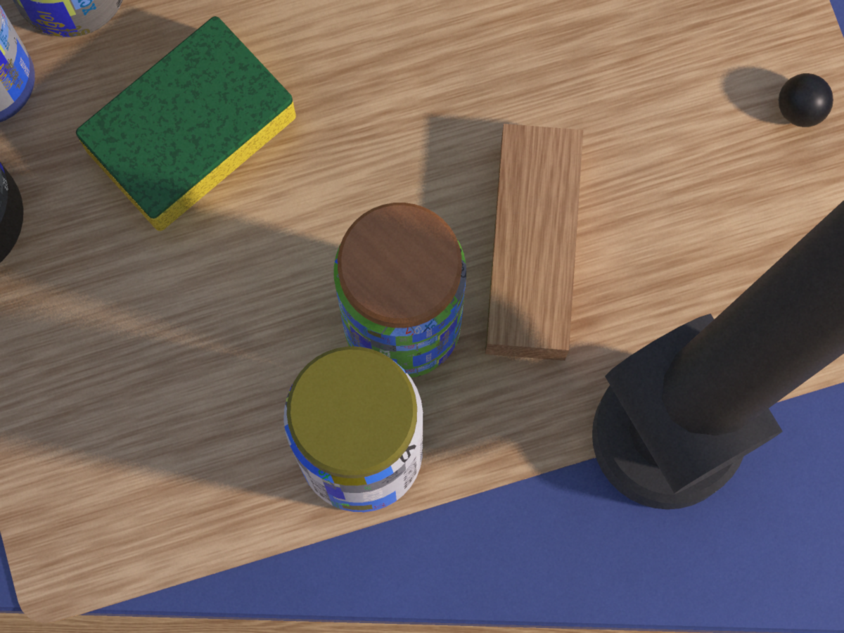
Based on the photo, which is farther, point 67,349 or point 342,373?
point 67,349

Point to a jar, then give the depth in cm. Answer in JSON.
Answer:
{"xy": [401, 285], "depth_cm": 86.6}

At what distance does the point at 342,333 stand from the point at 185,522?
0.442 feet

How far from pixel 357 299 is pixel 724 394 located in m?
0.181

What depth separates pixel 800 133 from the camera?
102.8 cm

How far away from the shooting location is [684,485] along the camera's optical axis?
86.4 centimetres

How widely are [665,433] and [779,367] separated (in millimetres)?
117

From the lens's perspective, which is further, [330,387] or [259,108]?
[259,108]

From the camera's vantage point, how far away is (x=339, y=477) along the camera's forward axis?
862 mm

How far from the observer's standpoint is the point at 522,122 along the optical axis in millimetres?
1029

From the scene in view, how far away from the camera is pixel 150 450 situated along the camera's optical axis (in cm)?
98.7

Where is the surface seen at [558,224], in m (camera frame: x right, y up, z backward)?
(0.075, 0.051, -0.986)

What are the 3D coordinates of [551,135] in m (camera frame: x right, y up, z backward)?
(0.071, 0.100, -0.997)

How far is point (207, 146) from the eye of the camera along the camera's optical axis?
39.02 inches

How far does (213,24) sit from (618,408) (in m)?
0.310

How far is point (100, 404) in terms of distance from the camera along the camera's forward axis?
99.3 centimetres

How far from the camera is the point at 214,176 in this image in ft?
3.293
